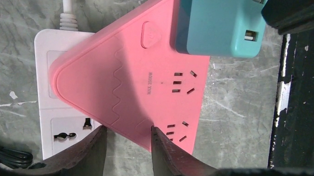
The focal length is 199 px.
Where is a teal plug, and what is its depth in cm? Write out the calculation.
Location: (218, 25)
Endpoints: (178, 22), (264, 27)
Size in the image = √((264 - 178)² + (27 - 22)²) = 86 px
Actual size ≈ 4.8 cm
Depth = focal length × actual size / size in the image = 199 × 4.8 / 86 = 11.1 cm
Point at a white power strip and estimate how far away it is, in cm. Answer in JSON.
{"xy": [62, 110], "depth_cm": 15.1}
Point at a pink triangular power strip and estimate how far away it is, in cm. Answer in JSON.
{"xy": [135, 83], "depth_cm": 13.4}
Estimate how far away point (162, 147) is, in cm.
10.0
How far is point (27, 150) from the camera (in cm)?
20.4
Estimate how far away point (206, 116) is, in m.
0.200
